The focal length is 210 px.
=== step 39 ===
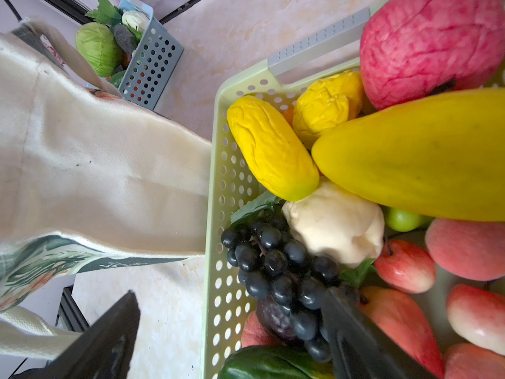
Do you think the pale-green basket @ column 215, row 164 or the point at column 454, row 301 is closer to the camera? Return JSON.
{"result": "point at column 454, row 301"}

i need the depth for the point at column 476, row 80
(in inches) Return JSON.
{"result_in": 4.7}

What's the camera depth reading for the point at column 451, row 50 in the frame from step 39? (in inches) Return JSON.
{"result_in": 4.3}

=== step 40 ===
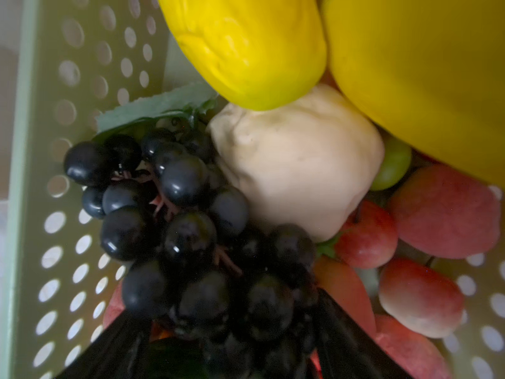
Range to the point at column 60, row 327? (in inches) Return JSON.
{"result_in": 3.9}

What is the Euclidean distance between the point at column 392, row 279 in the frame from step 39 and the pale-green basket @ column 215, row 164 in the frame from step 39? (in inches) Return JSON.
{"result_in": 6.6}

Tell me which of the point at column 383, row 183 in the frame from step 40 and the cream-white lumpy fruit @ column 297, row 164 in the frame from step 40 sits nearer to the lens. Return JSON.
{"result": "cream-white lumpy fruit @ column 297, row 164 in the frame from step 40"}

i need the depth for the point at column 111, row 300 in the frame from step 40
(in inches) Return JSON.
{"result_in": 4.9}

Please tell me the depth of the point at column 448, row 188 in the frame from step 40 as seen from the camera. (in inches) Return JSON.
{"result_in": 4.2}

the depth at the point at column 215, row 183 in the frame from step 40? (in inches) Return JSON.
{"result_in": 3.2}

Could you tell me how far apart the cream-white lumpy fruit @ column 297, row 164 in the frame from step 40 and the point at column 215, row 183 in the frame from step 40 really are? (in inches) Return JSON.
{"result_in": 1.2}

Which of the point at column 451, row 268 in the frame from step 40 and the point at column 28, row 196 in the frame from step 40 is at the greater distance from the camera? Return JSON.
{"result": "point at column 451, row 268 in the frame from step 40"}

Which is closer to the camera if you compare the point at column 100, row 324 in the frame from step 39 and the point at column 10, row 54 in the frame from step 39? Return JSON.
{"result": "point at column 100, row 324 in the frame from step 39"}

